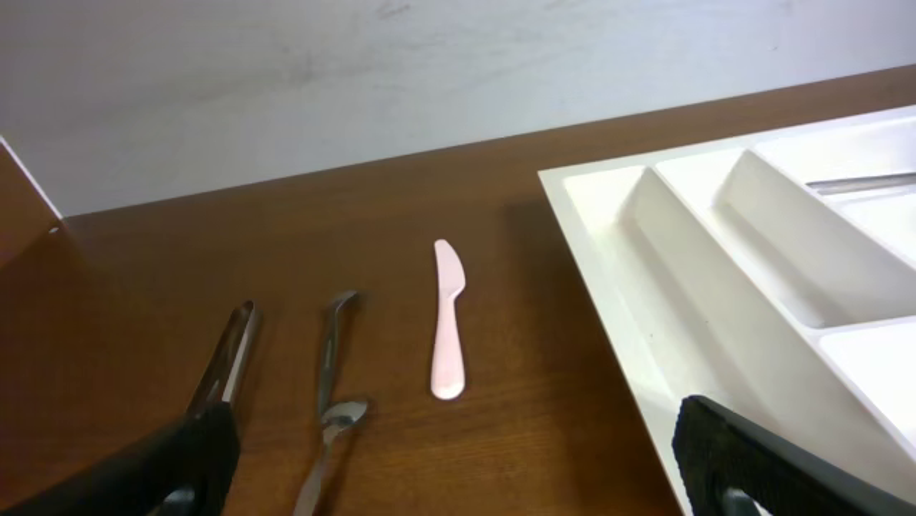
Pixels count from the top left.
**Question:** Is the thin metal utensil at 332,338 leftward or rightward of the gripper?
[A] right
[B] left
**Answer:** [B]

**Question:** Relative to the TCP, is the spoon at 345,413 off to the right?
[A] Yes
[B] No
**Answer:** [B]

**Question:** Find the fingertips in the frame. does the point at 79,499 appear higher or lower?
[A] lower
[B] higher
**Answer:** [A]

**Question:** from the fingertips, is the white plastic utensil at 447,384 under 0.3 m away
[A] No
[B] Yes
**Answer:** [B]

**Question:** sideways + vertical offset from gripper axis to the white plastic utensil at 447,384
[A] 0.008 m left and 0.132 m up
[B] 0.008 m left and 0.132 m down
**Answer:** [B]

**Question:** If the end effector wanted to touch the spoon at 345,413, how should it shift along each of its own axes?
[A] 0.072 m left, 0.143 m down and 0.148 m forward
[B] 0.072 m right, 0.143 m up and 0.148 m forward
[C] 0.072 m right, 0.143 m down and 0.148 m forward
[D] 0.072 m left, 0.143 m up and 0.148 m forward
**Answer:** [A]

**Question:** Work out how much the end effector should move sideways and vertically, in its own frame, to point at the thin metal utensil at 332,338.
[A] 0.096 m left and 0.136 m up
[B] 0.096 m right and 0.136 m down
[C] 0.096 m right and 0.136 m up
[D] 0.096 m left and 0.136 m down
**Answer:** [D]

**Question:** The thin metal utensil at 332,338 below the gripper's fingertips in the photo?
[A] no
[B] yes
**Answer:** [A]

